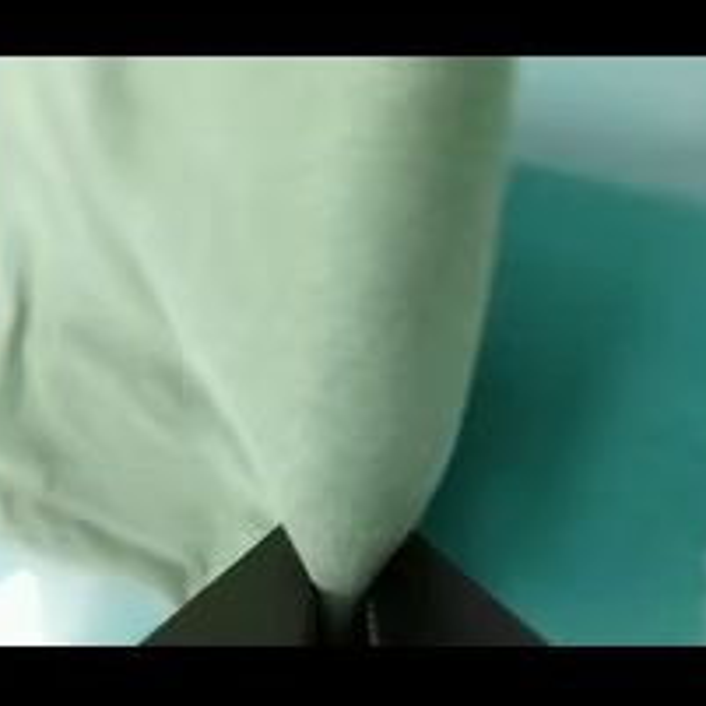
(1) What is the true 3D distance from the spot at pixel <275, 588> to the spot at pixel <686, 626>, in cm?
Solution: That's roughly 12.0 cm.
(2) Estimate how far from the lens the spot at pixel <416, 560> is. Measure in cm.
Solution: Somewhere near 13.1 cm.
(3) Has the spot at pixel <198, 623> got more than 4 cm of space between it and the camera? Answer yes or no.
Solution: yes
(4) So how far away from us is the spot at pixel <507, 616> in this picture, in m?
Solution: Maybe 0.112 m.
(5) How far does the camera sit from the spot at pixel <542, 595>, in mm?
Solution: Depth: 211 mm.
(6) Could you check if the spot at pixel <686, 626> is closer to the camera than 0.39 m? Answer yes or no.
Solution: yes
